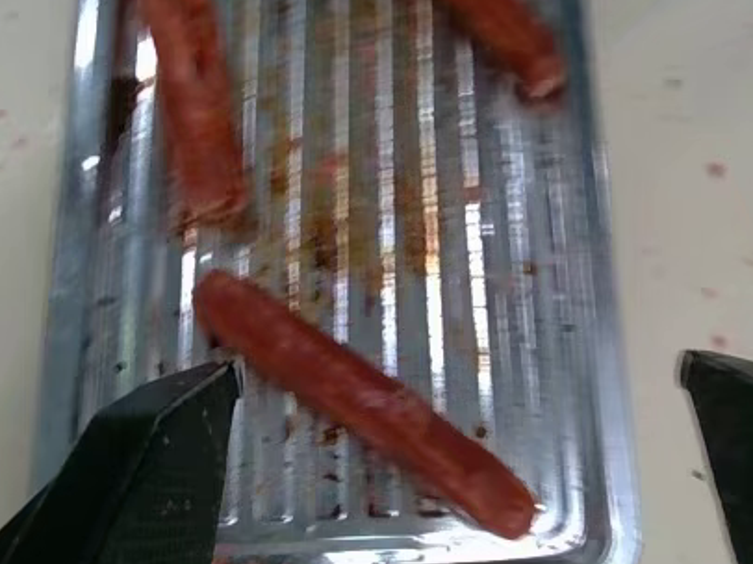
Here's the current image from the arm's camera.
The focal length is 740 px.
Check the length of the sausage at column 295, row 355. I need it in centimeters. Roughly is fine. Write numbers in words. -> ten centimetres
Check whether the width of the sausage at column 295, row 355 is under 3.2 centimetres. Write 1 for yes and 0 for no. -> 1
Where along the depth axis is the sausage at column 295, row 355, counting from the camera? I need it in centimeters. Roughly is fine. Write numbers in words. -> seventeen centimetres
